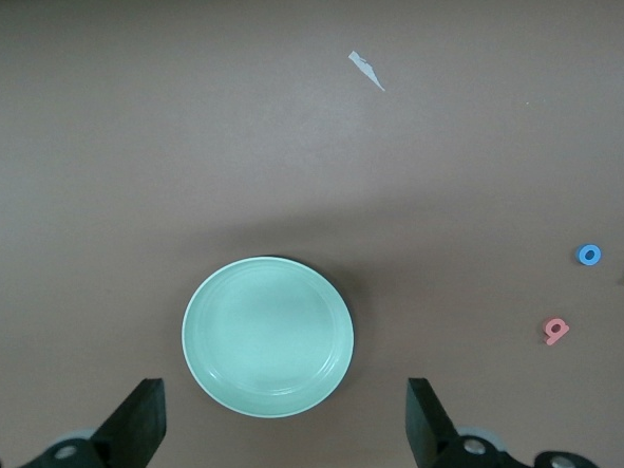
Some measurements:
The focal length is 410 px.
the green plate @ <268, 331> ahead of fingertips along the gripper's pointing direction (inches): 12.6
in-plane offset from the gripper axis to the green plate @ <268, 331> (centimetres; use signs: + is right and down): [-4.3, 8.4]
